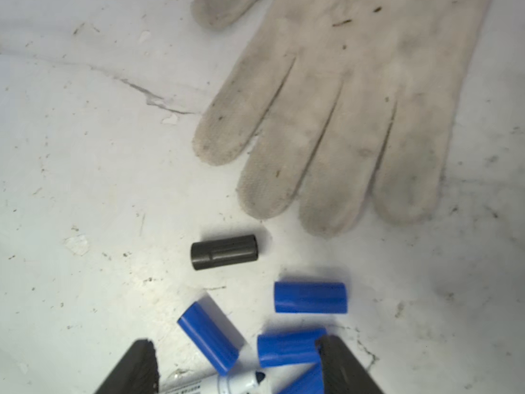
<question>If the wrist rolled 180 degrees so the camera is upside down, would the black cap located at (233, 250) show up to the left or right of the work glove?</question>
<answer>right</answer>
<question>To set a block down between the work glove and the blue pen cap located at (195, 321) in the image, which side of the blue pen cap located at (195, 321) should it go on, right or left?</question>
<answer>right</answer>
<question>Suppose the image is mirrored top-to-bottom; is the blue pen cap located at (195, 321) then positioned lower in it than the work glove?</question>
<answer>no</answer>
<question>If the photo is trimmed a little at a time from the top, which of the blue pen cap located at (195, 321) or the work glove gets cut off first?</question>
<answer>the work glove</answer>
